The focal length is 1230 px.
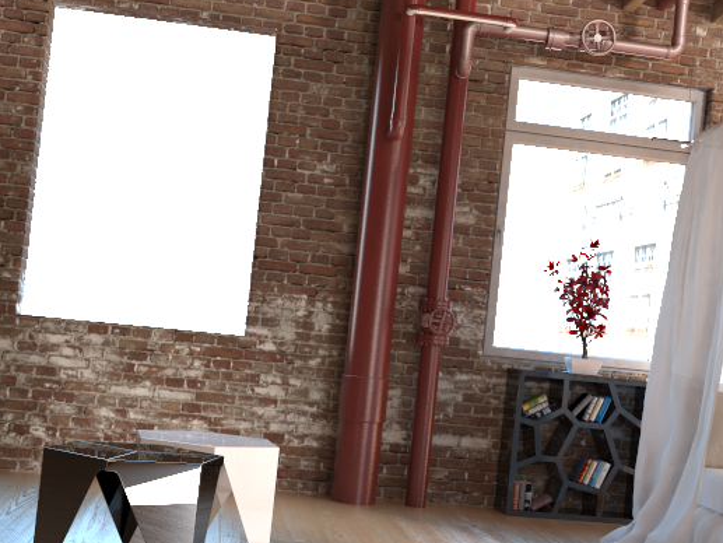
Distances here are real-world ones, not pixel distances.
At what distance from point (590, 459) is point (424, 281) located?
4.70ft

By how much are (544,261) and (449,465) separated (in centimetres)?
137

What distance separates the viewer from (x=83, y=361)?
23.3ft

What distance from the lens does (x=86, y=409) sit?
7.08m

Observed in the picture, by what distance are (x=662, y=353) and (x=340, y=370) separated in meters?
2.01

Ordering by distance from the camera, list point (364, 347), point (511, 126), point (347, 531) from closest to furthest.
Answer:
point (347, 531) → point (364, 347) → point (511, 126)

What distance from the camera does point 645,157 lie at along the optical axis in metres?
7.61

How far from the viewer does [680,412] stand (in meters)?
5.84

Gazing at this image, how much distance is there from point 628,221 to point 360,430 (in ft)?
7.06

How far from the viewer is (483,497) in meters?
7.33

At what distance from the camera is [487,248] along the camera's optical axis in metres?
7.39

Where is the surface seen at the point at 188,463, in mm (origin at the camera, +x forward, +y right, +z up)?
(4012, -556, -624)

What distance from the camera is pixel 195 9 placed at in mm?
7245

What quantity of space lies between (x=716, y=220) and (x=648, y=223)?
72.9 inches

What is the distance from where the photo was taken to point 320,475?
7.22m

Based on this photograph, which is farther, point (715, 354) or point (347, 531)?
point (347, 531)

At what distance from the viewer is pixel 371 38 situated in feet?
24.1

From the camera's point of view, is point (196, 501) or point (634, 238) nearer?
point (196, 501)

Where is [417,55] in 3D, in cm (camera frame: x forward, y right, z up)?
(712, 32, 124)

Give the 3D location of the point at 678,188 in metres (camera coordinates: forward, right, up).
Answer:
(7.64, 1.99, 0.52)

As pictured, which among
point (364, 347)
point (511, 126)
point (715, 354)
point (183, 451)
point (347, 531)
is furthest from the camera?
point (511, 126)

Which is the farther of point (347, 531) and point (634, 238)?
point (634, 238)

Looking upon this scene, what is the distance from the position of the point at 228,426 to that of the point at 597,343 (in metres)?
2.30
